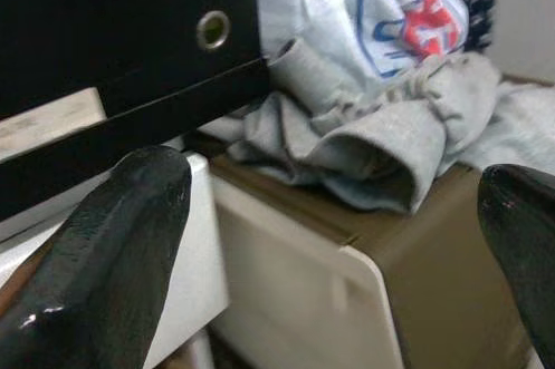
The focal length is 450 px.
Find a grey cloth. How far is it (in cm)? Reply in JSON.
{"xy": [376, 143], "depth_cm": 27.2}
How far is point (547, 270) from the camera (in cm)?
7.6
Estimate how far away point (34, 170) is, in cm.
23.3
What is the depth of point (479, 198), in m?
0.102
